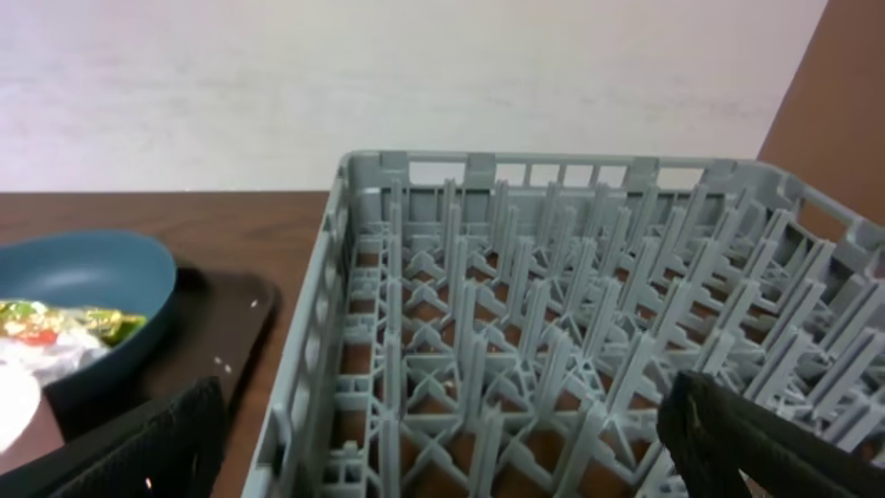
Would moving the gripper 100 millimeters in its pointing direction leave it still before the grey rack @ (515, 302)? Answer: Yes.
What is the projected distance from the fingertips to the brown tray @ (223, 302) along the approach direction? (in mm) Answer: Estimated 285 millimeters.
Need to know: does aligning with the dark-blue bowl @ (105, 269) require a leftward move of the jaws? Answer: Yes.
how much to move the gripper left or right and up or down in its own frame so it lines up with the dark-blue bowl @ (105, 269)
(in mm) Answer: Shift 310 millimeters to the left and 119 millimeters down.
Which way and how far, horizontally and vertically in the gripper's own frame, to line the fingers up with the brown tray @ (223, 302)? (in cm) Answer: The alignment correction needed for the brown tray @ (223, 302) in the gripper's own frame is 20.2 centimeters to the left and 14.9 centimeters down.
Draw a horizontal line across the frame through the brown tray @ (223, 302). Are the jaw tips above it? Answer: No.
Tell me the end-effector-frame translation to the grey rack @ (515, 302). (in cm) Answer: The TCP reaches the grey rack @ (515, 302) after a tool-frame translation of 6.5 centimeters to the right, 13.5 centimeters down and 26.5 centimeters forward.
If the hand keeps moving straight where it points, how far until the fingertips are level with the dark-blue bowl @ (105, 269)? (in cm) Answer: 29.3 centimeters from the fingertips.
